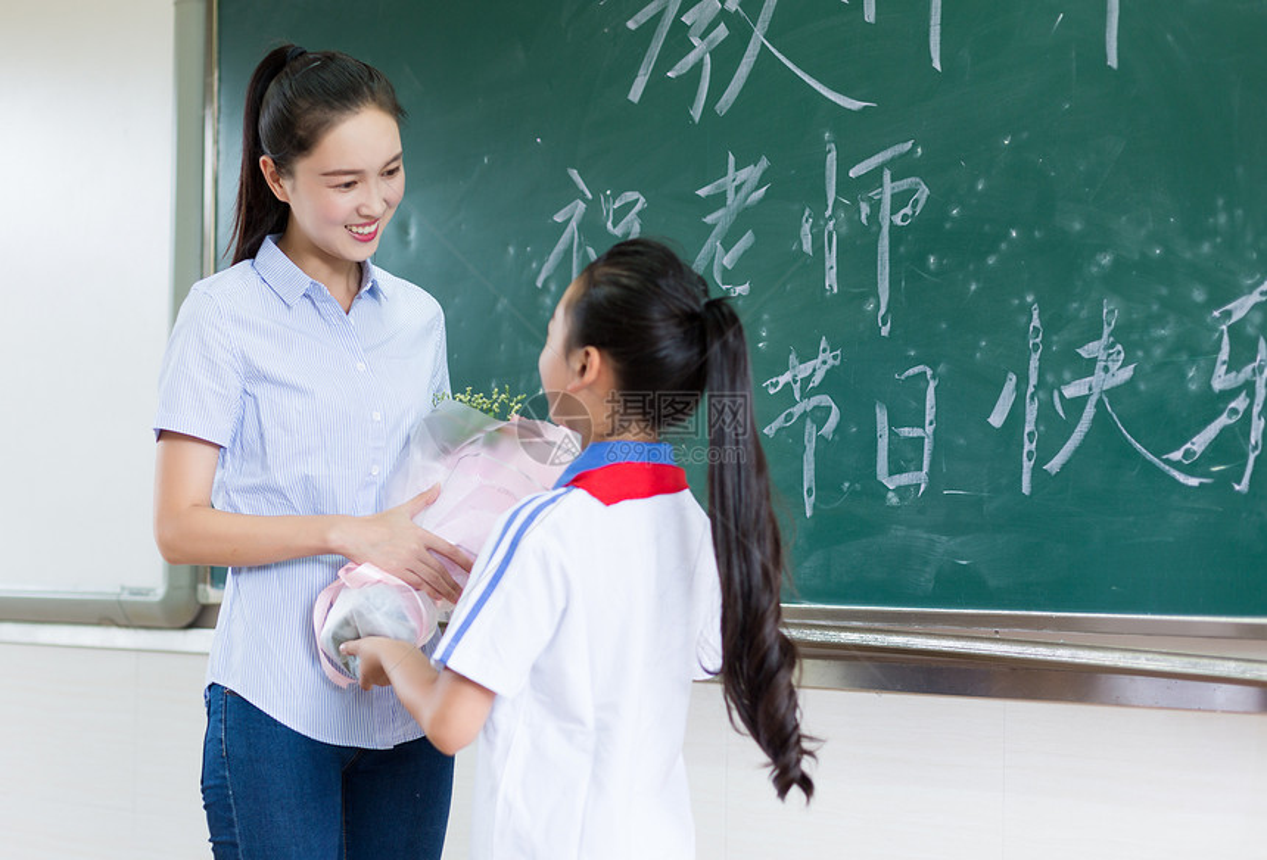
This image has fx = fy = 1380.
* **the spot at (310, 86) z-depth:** 1.747 metres
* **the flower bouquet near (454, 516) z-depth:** 1.744 metres
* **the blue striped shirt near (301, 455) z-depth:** 1.780 metres
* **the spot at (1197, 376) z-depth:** 2.300 metres
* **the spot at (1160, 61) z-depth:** 2.312 metres
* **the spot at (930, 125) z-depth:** 2.421 metres
